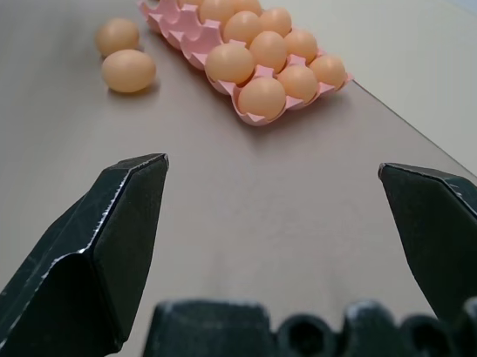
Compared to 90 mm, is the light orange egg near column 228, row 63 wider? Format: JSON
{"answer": false}
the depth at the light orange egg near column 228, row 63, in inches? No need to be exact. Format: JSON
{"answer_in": 12}
